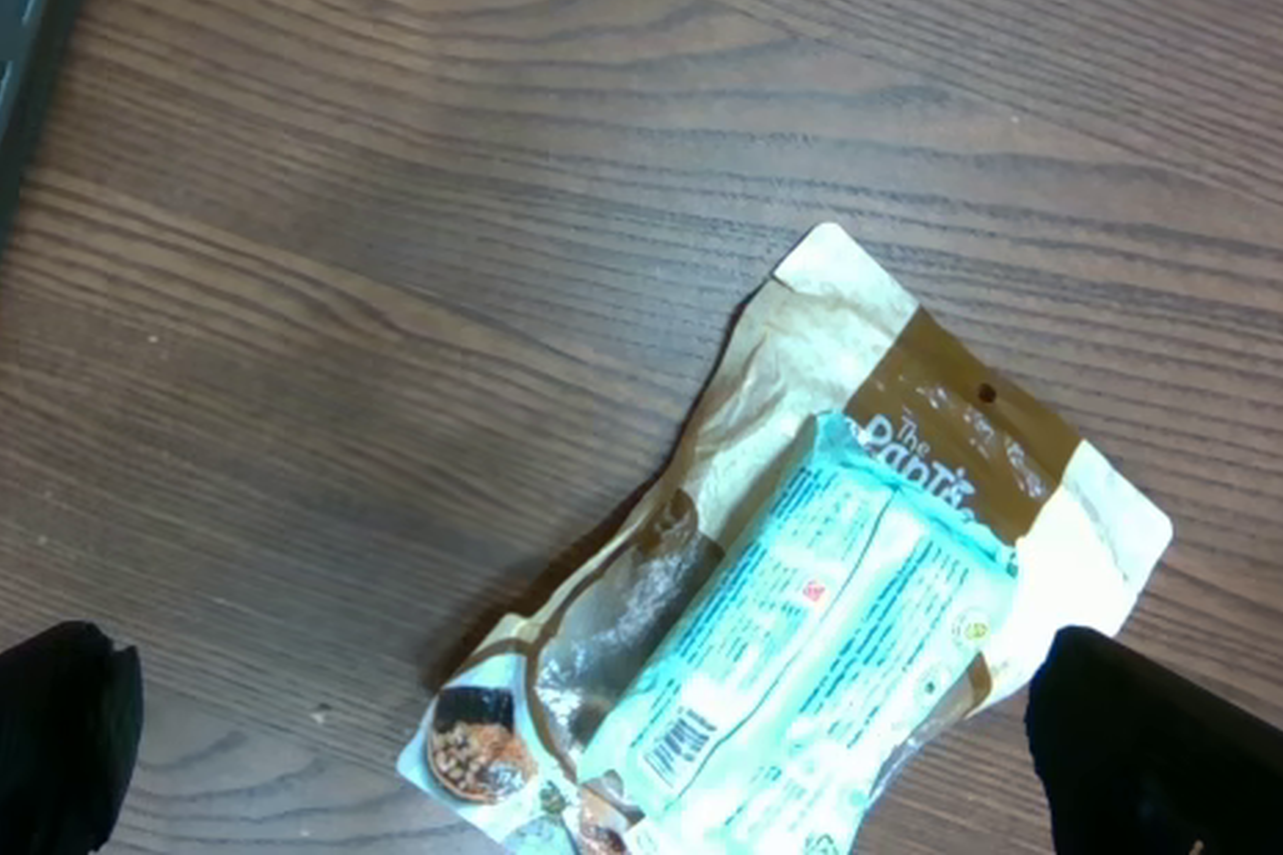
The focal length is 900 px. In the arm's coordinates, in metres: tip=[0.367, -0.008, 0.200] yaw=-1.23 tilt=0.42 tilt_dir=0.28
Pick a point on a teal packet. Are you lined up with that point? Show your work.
Teal packet: pixel (815, 652)
Spot straight below the gripper: (532, 438)
Gap right in the image ≈ 0.080 m
Gap up in the image ≈ -0.054 m
Image right, in the arm's axes = (cos(yaw), sin(yaw)) = (cos(-1.23), sin(-1.23)) = (0.334, -0.942)
Image up, in the arm's axes = (-sin(yaw), cos(yaw)) = (0.942, 0.334)
Move = gap right * image right + gap up * image up = 0.080 * (0.334, -0.942) + (-0.054) * (0.942, 0.334) = (-0.024, -0.093) m
Goal = tip + move = (0.367, -0.008) + (-0.024, -0.093) = (0.343, -0.101) m
Distance to move = sqrt((-0.024)^2 + (-0.093)^2) = 0.096 m
Lined up (within 0.02 m)? 0.096 >= 0.02, so no
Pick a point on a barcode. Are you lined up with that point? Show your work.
Barcode: pixel (680, 746)
Spot straight below the gripper: (532, 438)
Gap right in the image ≈ 0.043 m
Gap up in the image ≈ -0.082 m
Image right, in the arm's axes = (cos(yaw), sin(yaw)) = (cos(-1.23), sin(-1.23)) = (0.334, -0.942)
Image up, in the arm's axes = (-sin(yaw), cos(yaw)) = (0.942, 0.334)
Move = gap right * image right + gap up * image up = 0.043 * (0.334, -0.942) + (-0.082) * (0.942, 0.334) = (-0.063, -0.068) m
Goal = tip + move = (0.367, -0.008) + (-0.063, -0.068) = (0.304, -0.076) m
Distance to move = sqrt((-0.063)^2 + (-0.068)^2) = 0.093 m
Lined up (within 0.02 m)? 0.093 >= 0.02, so no
